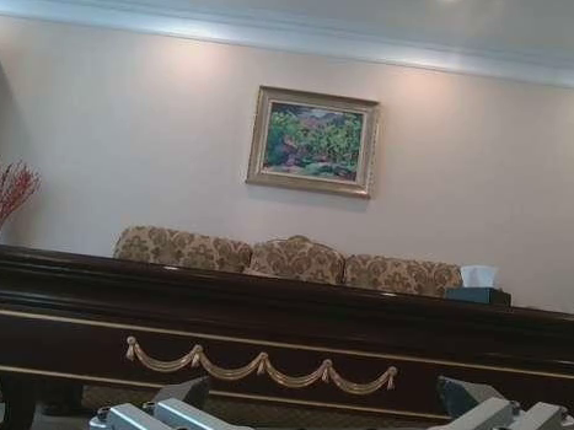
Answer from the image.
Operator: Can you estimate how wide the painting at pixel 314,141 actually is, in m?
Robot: 0.783 meters
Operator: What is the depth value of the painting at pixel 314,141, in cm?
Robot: 309.9 centimeters
